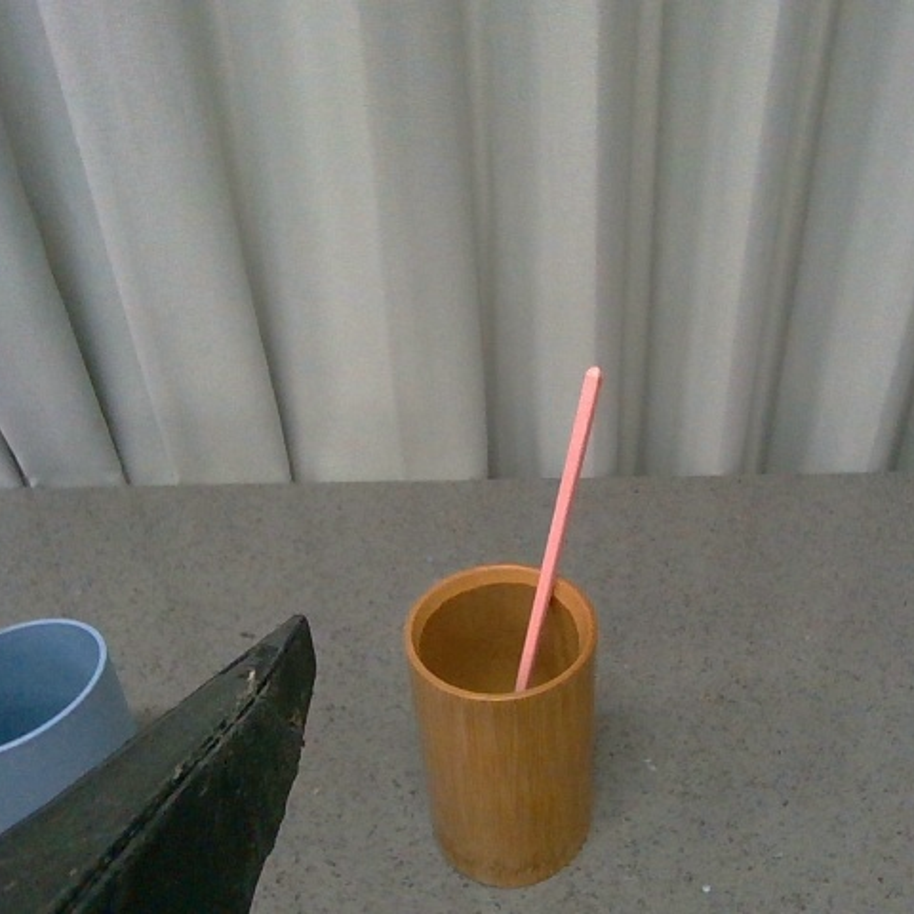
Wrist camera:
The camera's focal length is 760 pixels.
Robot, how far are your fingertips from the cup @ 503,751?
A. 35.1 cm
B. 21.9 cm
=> B. 21.9 cm
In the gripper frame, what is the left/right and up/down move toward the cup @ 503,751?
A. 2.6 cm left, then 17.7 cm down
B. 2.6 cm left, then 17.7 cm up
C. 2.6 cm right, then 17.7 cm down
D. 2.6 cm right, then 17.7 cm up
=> A. 2.6 cm left, then 17.7 cm down
